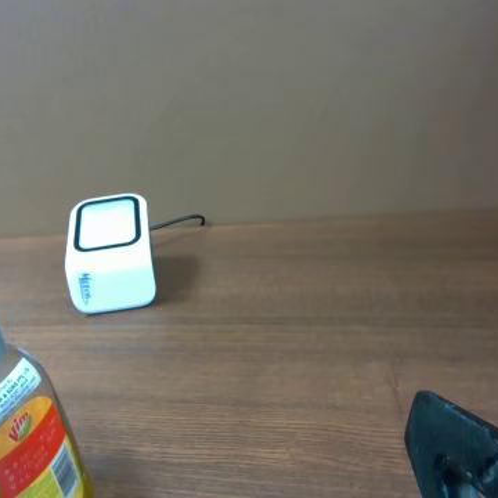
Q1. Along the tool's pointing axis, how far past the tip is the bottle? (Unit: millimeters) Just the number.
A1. 70

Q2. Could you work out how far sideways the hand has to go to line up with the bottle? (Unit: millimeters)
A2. 75 to the left

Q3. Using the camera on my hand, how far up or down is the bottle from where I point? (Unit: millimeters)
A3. 99 down

